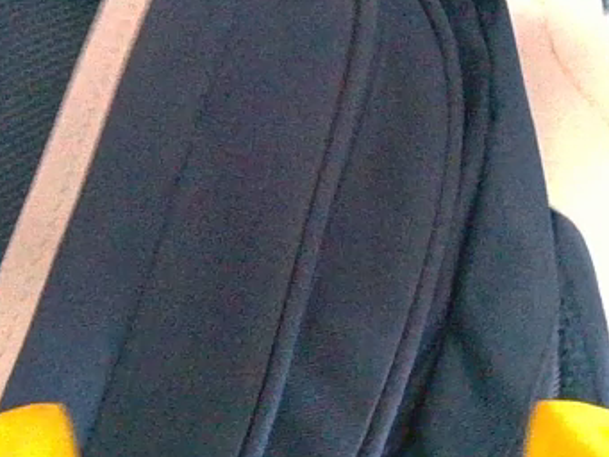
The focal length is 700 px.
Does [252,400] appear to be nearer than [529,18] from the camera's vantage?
Yes

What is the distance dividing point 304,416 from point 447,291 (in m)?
0.05

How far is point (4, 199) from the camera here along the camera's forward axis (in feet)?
0.50

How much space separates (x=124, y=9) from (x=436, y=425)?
12.9 centimetres

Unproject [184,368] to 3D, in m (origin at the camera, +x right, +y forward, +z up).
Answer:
(-0.026, 0.153, -0.030)

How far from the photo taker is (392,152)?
0.580ft

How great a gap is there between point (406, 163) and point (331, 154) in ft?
0.08

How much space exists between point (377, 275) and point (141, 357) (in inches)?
2.31

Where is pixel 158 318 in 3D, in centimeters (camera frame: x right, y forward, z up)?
(-3.2, 15.3, -1.9)

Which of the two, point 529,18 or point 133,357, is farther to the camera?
point 529,18

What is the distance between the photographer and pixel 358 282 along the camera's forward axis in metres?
0.17

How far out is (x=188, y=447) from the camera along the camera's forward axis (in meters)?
0.15

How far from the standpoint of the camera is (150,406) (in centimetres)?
15.1

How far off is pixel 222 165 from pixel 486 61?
8.3 cm

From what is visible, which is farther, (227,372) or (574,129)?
(574,129)

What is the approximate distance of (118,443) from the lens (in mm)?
149

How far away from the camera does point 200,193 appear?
0.16m

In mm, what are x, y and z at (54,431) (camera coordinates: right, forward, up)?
(-31, 88, -25)

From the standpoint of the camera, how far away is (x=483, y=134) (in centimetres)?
18.6

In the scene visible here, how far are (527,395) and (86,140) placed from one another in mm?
121

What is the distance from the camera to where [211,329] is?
155 mm
